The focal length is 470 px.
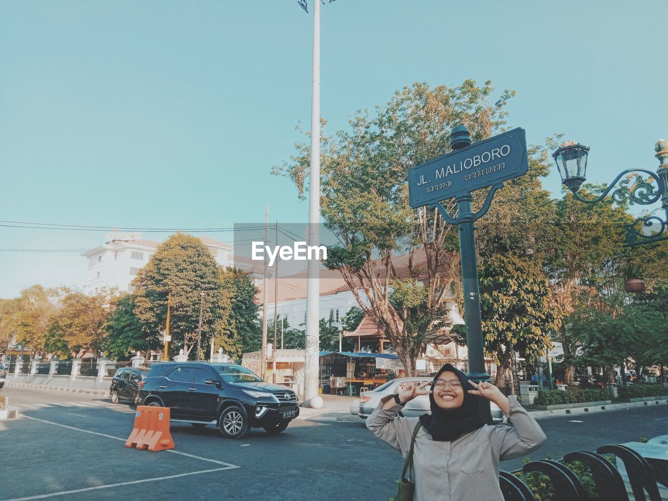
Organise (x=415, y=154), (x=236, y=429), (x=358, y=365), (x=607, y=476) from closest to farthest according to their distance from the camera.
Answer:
1. (x=607, y=476)
2. (x=236, y=429)
3. (x=415, y=154)
4. (x=358, y=365)

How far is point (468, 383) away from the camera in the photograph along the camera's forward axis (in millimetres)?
2674

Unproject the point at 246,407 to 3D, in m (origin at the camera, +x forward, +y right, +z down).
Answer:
(10.95, -2.04, 3.65)

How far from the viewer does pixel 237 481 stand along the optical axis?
686 centimetres

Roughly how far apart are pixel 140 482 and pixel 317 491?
259 centimetres

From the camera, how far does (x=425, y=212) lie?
22562mm

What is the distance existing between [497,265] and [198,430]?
42.3ft

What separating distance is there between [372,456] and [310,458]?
3.94ft

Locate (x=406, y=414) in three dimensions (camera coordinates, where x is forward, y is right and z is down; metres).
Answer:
(12.29, 1.88, 4.27)

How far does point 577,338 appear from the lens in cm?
2355

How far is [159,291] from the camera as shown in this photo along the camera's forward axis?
118 feet

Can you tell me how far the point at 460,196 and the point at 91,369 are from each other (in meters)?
37.4

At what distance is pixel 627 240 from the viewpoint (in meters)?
8.62

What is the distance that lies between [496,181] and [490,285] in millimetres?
15580

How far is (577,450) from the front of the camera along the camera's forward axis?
396 inches

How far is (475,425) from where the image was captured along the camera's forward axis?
2.59m

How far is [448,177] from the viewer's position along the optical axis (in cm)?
497

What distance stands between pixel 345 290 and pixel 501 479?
42646 mm

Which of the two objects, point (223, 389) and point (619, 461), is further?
point (223, 389)

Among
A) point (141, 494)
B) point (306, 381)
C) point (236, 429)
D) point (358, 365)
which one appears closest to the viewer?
point (141, 494)

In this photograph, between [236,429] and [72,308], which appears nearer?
[236,429]

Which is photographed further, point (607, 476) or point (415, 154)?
point (415, 154)

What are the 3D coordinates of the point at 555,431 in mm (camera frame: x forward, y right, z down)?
(12727, 5964, 4882)
